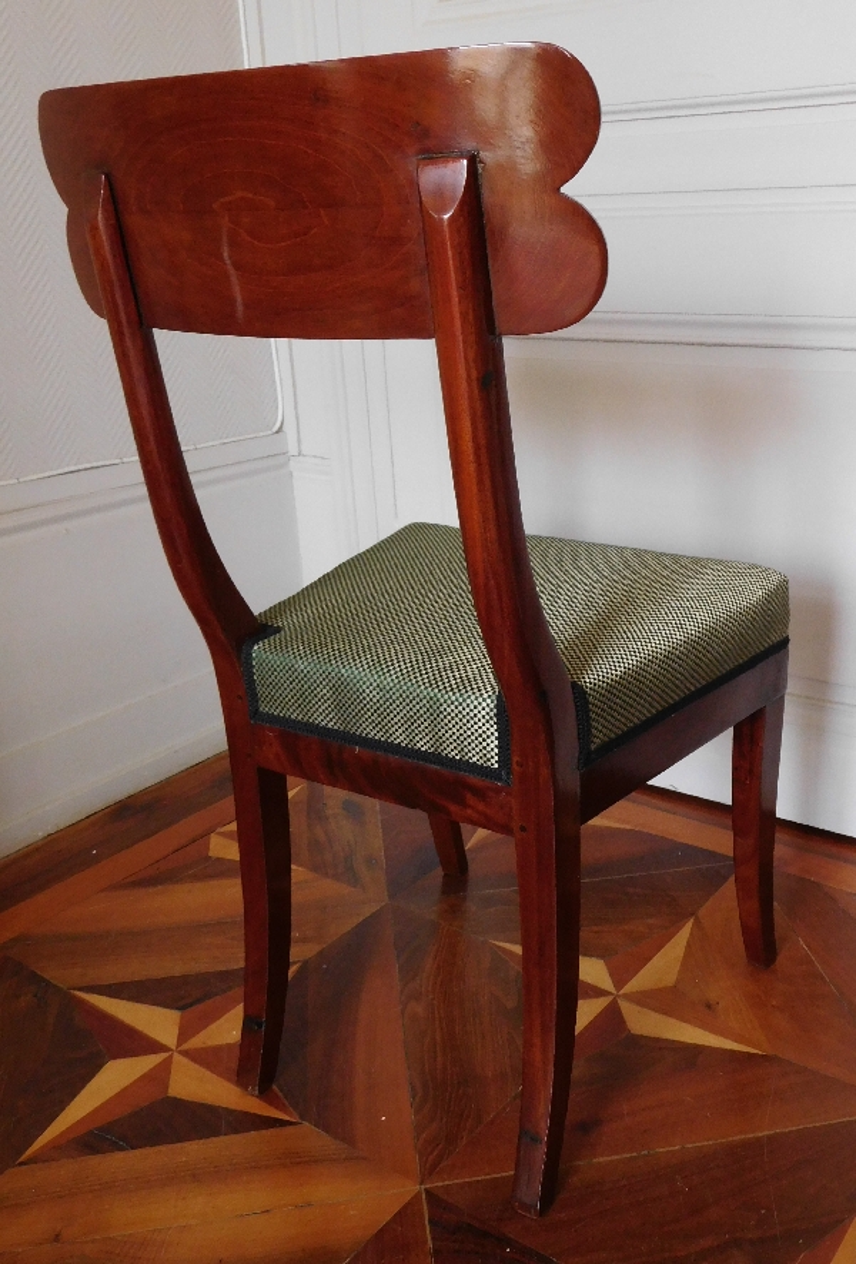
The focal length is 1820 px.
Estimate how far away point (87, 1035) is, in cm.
180.1
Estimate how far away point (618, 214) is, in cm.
203.5
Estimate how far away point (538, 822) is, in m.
1.440
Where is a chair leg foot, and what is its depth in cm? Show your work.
Position in the image: (547, 1012)
Opposite edges: (538, 1214), (552, 838)
Apparent size = √((552 − 538)² + (1214 − 838)²) = 376 px
Actual size ≈ 31.1 cm
Distance from the camera = focal length × actual size ÷ apparent size = 1820 × 31.1 ÷ 376 = 150.5 cm
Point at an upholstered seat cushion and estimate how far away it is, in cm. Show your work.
Position in the image: (441, 668)
Opposite edges: (244, 668), (783, 617)
Apparent size = √((783 − 244)² + (668 − 617)²) = 541 px
Actual size ≈ 46.4 cm
Distance from the camera = focal length × actual size ÷ apparent size = 1820 × 46.4 ÷ 541 = 156.1 cm
